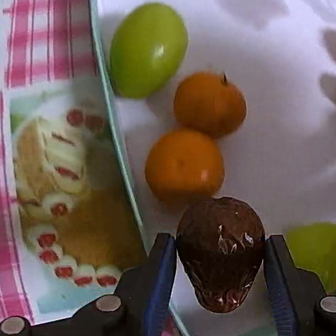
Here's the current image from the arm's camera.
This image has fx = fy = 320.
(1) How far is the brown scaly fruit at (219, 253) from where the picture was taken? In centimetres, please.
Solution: 10.2
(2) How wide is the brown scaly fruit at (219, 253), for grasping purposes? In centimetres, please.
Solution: 3.0
